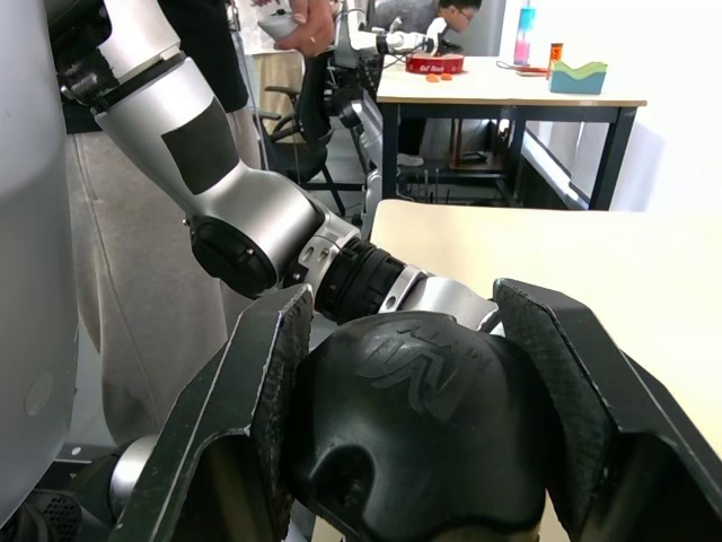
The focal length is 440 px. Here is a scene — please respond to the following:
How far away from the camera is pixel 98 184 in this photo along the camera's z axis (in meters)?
0.482

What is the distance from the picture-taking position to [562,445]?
0.067 meters

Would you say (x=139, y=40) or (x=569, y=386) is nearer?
(x=569, y=386)

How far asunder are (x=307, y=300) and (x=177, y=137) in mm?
196

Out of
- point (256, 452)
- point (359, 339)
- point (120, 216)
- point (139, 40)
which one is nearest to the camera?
point (256, 452)

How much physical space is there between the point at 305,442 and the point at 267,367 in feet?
0.044

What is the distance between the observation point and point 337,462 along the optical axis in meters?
0.063

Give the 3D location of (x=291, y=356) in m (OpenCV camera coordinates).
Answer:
(-0.012, 0.015, 0.078)

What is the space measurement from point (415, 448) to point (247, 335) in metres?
0.031

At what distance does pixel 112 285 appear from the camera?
0.533 m

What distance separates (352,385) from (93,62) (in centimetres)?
24.0

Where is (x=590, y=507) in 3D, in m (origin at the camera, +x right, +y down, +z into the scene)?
(0.032, 0.033, 0.060)

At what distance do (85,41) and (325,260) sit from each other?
0.169 metres

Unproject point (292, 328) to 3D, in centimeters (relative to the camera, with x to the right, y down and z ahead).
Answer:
(-1.2, 1.1, 8.0)

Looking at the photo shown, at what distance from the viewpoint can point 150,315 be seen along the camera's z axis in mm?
560

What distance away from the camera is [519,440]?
64mm

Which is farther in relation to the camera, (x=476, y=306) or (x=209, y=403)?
(x=476, y=306)

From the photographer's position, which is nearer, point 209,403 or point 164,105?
point 209,403

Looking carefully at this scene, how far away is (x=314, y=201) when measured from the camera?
0.296m

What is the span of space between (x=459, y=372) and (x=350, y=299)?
20.6cm

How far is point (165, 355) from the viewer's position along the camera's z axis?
0.586 m

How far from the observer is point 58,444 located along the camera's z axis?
22.9 centimetres

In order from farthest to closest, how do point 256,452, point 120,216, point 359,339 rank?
point 120,216
point 359,339
point 256,452
